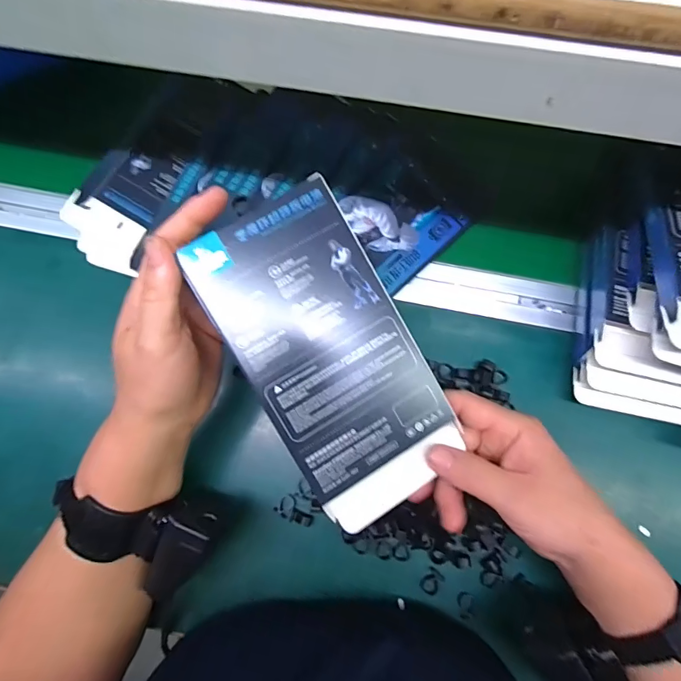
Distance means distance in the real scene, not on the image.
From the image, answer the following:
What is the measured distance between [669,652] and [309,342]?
27.1cm

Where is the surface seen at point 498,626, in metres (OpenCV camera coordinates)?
(0.116, 0.211, 0.305)

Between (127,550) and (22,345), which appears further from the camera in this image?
(22,345)

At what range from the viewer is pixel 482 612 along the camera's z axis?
12.19 inches

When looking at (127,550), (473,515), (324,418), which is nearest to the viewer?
(324,418)

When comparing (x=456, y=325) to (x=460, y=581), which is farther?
(x=456, y=325)

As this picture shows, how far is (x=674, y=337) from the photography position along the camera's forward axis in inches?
9.93

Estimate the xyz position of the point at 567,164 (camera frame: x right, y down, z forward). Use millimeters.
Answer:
(218, -169, 397)

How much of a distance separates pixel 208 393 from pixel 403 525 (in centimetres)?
17.9

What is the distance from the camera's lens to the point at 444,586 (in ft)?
1.036

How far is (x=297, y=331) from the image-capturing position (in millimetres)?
235

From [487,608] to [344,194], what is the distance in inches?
13.75

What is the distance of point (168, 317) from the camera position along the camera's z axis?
0.226 m

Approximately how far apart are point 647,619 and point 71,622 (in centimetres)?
35.3

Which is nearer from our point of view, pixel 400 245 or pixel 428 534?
pixel 428 534

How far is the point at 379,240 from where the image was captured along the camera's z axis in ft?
1.186

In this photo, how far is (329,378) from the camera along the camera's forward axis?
238 millimetres

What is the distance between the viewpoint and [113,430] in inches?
9.74

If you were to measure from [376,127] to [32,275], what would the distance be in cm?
35.6

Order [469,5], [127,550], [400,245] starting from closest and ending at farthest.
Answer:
[469,5], [127,550], [400,245]

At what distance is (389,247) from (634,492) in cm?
28.1

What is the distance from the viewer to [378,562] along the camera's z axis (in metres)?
0.320

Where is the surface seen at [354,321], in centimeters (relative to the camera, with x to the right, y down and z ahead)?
(0.8, -1.1, 24.1)
